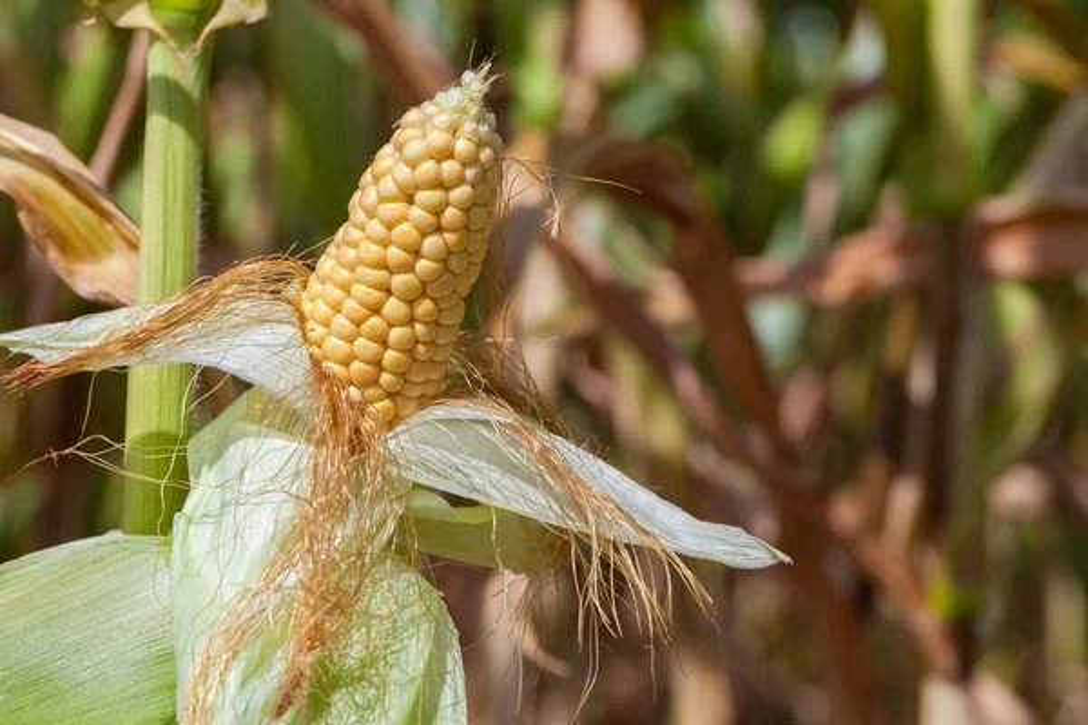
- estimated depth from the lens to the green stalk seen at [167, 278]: 63.1 cm
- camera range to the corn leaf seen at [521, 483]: 61.9 cm
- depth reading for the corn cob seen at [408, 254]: 58.8 cm
